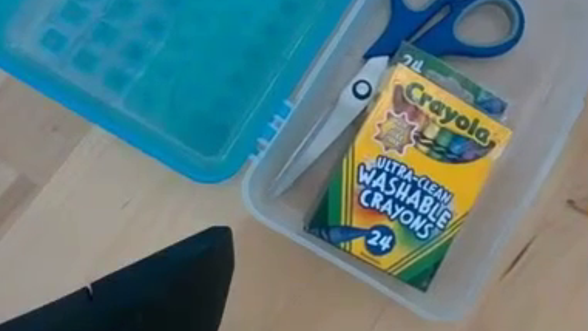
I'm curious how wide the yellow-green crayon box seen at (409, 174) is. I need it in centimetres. Around 7.1 centimetres.
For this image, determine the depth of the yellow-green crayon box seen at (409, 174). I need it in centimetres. Around 25.6 centimetres.
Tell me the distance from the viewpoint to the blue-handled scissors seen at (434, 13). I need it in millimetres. Around 290 millimetres.
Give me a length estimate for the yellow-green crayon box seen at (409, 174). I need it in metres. Around 0.119 metres.
